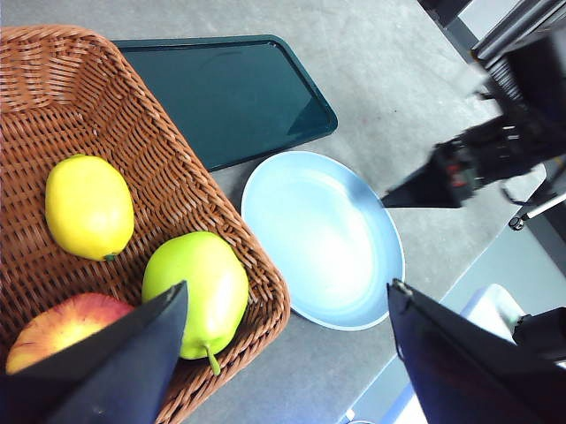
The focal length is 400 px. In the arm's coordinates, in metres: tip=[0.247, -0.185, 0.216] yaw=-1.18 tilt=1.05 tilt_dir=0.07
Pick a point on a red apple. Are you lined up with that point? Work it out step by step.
Red apple: pixel (62, 330)
Going straight down, the gripper lands at: (153, 400)
Error right in the picture ≈ -0.066 m
Error up in the picture ≈ 0.018 m
Picture right, in the arm's axes = (cos(yaw), sin(yaw)) = (cos(-1.18), sin(-1.18)) = (0.381, -0.925)
Picture up, in the arm's axes = (-sin(yaw), cos(yaw)) = (0.925, 0.381)
Move = error right · picture right + error up · picture up = -0.066 · (0.381, -0.925) + 0.018 · (0.925, 0.381) = (-0.008, 0.068) m
New position = tip + move = (0.247, -0.185) + (-0.008, 0.068) = (0.239, -0.117) m
Distance to move = √((-0.008)² + 0.068²) = 0.068 m
Lined up (within 0.02 m)? 0.068 ≥ 0.02, so no
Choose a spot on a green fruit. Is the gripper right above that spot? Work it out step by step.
Green fruit: pixel (195, 291)
Going straight down, the gripper lands at: (153, 400)
Error right in the picture ≈ -0.001 m
Error up in the picture ≈ 0.051 m
Picture right, in the arm's axes = (cos(yaw), sin(yaw)) = (cos(-1.18), sin(-1.18)) = (0.381, -0.925)
Picture up, in the arm's axes = (-sin(yaw), cos(yaw)) = (0.925, 0.381)
Move = error right · picture right + error up · picture up = -0.001 · (0.381, -0.925) + 0.051 · (0.925, 0.381) = (0.047, 0.020) m
New position = tip + move = (0.247, -0.185) + (0.047, 0.020) = (0.294, -0.165) m
Distance to move = √(0.047² + 0.020²) = 0.051 m
Lined up (within 0.02 m)? 0.051 ≥ 0.02, so no
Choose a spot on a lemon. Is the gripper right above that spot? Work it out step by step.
Lemon: pixel (89, 208)
Going straight down, the gripper lands at: (153, 400)
Error right in the picture ≈ -0.073 m
Error up in the picture ≈ 0.100 m
Picture right, in the arm's axes = (cos(yaw), sin(yaw)) = (cos(-1.18), sin(-1.18)) = (0.381, -0.925)
Picture up, in the arm's axes = (-sin(yaw), cos(yaw)) = (0.925, 0.381)
Move = error right · picture right + error up · picture up = -0.073 · (0.381, -0.925) + 0.100 · (0.925, 0.381) = (0.065, 0.106) m
New position = tip + move = (0.247, -0.185) + (0.065, 0.106) = (0.312, -0.079) m
Distance to move = √(0.065² + 0.106²) = 0.124 m
Lined up (within 0.02 m)? 0.124 ≥ 0.02, so no
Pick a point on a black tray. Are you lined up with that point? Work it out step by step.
Black tray: pixel (225, 93)
Going straight down, the gripper lands at: (153, 400)
Error right in the picture ≈ 0.018 m
Error up in the picture ≈ 0.325 m
Picture right, in the arm's axes = (cos(yaw), sin(yaw)) = (cos(-1.18), sin(-1.18)) = (0.381, -0.925)
Picture up, in the arm's axes = (-sin(yaw), cos(yaw)) = (0.925, 0.381)
Move = error right · picture right + error up · picture up = 0.018 · (0.381, -0.925) + 0.325 · (0.925, 0.381) = (0.307, 0.107) m
New position = tip + move = (0.247, -0.185) + (0.307, 0.107) = (0.554, -0.078) m
Distance to move = √(0.307² + 0.107²) = 0.325 m
Lined up (within 0.02 m)? 0.325 ≥ 0.02, so no
